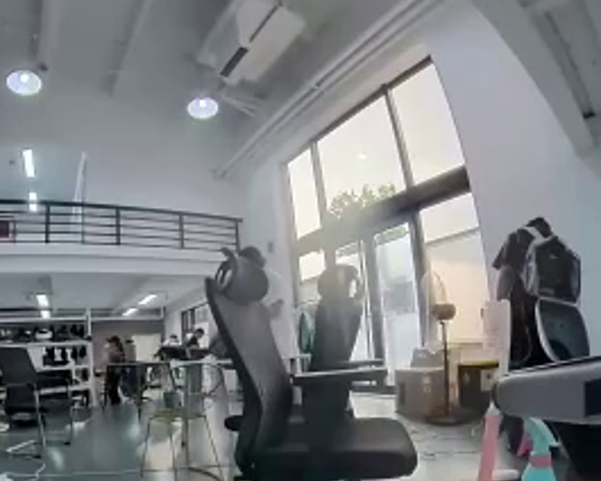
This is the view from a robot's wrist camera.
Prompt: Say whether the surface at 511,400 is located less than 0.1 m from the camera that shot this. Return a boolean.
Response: False

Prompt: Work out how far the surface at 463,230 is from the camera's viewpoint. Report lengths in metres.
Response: The camera is 4.270 m from the surface at 463,230.

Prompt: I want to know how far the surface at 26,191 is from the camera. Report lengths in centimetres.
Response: About 571.3 cm.

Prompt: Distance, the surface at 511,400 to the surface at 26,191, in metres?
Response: Roughly 7.881 m in a straight line.

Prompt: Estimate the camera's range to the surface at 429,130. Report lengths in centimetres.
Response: The camera is 472.9 cm from the surface at 429,130.

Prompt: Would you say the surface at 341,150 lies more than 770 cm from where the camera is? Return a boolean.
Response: False

